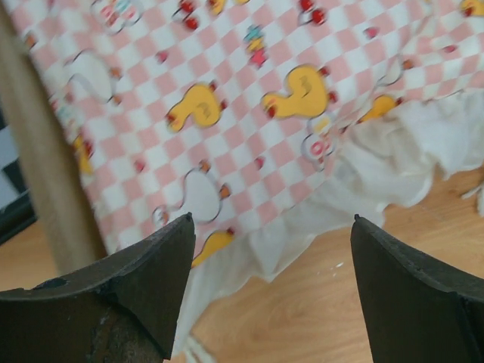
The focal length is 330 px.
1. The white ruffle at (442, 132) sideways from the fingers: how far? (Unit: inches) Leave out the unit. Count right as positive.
4.9
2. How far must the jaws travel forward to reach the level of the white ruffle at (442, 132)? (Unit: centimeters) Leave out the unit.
10.1
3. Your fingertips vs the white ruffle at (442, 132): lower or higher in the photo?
lower
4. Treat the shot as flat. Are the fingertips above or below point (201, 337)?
above
